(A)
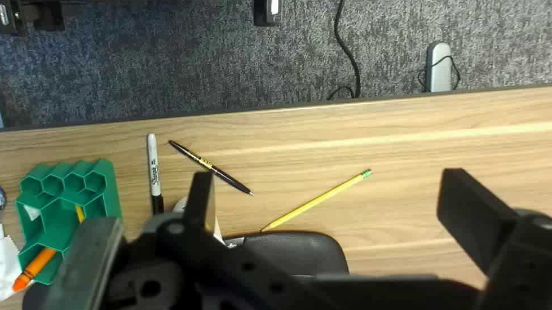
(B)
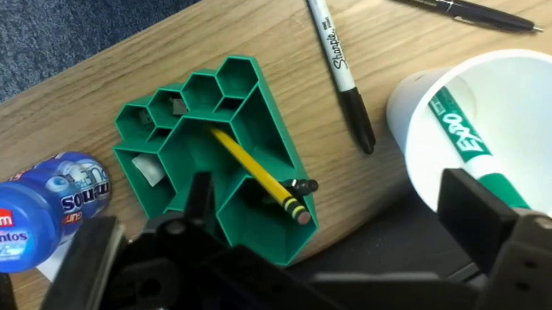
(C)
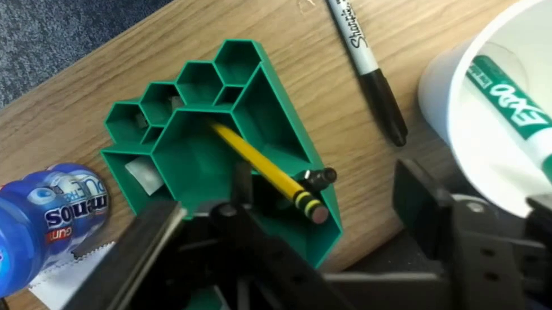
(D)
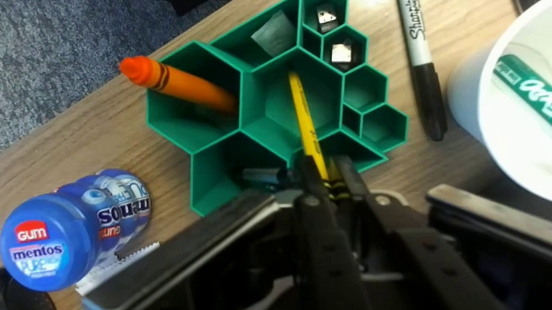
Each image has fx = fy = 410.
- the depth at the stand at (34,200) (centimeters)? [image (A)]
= 48.6
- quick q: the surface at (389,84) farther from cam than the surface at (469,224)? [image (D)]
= yes
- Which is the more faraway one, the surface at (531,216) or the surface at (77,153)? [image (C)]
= surface at (77,153)
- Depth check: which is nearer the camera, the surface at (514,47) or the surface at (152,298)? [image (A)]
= surface at (152,298)
